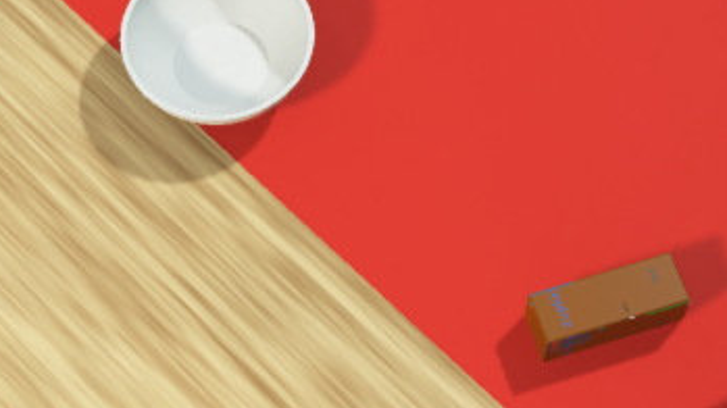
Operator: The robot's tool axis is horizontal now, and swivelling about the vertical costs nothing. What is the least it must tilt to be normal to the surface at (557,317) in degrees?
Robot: 90 degrees.
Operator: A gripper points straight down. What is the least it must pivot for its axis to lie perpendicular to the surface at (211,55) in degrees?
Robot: 0 degrees.
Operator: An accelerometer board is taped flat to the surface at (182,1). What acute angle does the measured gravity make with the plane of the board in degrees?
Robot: 42 degrees.
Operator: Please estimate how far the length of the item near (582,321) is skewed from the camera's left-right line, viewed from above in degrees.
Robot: 18 degrees.
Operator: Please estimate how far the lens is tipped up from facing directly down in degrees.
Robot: 25 degrees.
